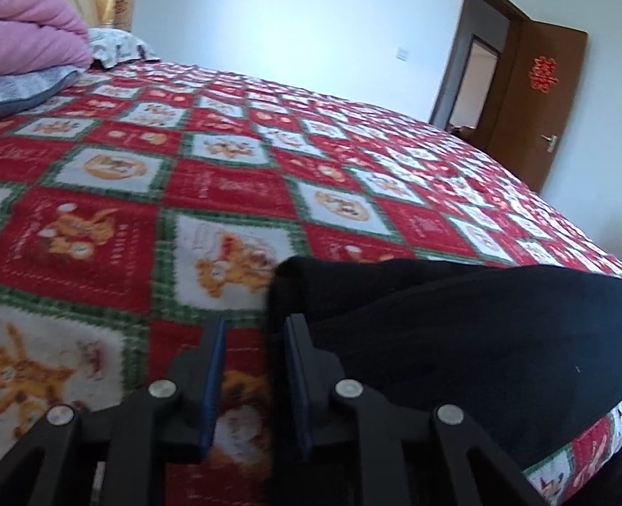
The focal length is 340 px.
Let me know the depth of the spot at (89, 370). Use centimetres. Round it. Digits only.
11
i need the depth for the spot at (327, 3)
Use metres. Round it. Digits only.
1.95
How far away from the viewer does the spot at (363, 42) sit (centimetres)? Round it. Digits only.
218
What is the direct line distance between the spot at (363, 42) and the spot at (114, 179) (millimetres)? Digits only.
2549
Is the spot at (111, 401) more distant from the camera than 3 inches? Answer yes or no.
Yes.
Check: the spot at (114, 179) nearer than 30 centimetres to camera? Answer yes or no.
Yes.
